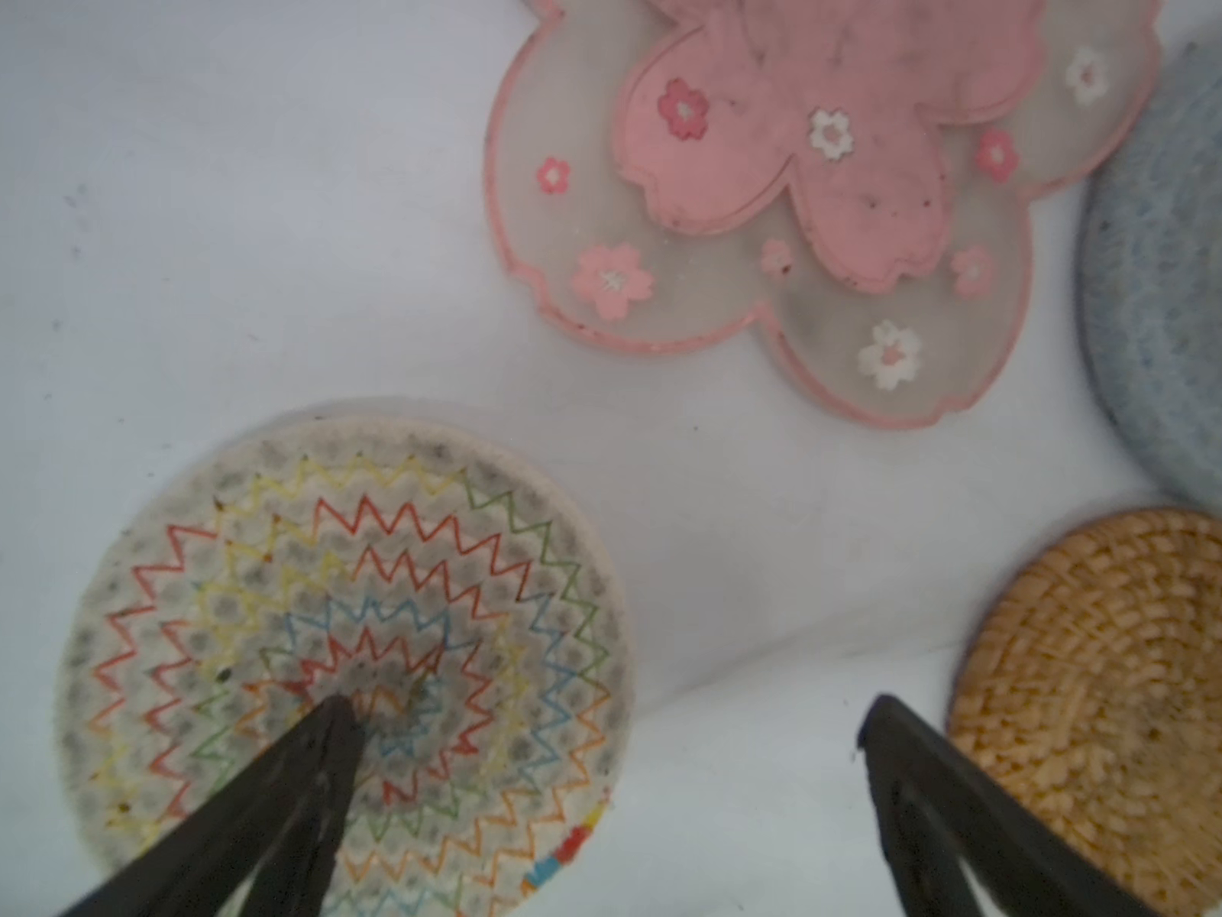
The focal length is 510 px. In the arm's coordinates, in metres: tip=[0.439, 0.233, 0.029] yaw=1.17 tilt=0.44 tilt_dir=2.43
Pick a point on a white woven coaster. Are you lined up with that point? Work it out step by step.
White woven coaster: at (383, 570)
Where the gripper would land: (593, 694)
Offset right in the image ≈ -0.040 m
Offset up in the image ≈ 0.025 m
Image right, in the arm's axes = (cos(yaw), sin(yaw)) = (cos(1.17), sin(1.17)) = (0.390, 0.921)
Image up, in the arm's axes = (-sin(yaw), cos(yaw)) = (-0.921, 0.390)
Move = offset right * image right + offset up * image up = -0.040 * (0.390, 0.921) + 0.025 * (-0.921, 0.390) = (-0.039, -0.027) m
Target = tip + move = (0.439, 0.233) + (-0.039, -0.027) = (0.400, 0.206) m
Length of the move = sqrt((-0.039)^2 + (-0.027)^2) = 0.047 m
Lined up (within 0.02 m)? 0.047 >= 0.02, so no
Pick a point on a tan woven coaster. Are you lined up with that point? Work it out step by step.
Tan woven coaster: at (1139, 684)
Where the gripper would land: (593, 694)
Offset right in the image ≈ 0.136 m
Offset up in the image ≈ -0.009 m
Image right, in the arm's axes = (cos(yaw), sin(yaw)) = (cos(1.17), sin(1.17)) = (0.390, 0.921)
Image up, in the arm's axes = (-sin(yaw), cos(yaw)) = (-0.921, 0.390)
Move = offset right * image right + offset up * image up = 0.136 * (0.390, 0.921) + (-0.009) * (-0.921, 0.390) = (0.061, 0.122) m
Target = tip + move = (0.439, 0.233) + (0.061, 0.122) = (0.500, 0.355) m
Length of the move = sqrt(0.061^2 + 0.122^2) = 0.136 m
Lined up (within 0.02 m)? 0.136 >= 0.02, so no
